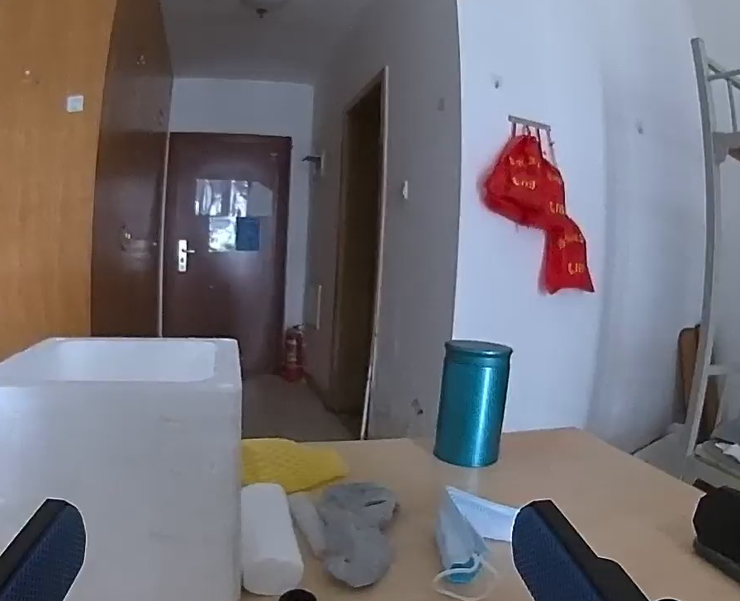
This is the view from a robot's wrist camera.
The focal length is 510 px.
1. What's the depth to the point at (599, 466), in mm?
610 millimetres
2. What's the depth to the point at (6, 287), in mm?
1421 millimetres
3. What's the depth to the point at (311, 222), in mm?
4080 millimetres
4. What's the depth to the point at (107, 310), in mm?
1839 millimetres
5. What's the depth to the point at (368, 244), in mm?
3208 millimetres
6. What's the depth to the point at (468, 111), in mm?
1789 millimetres
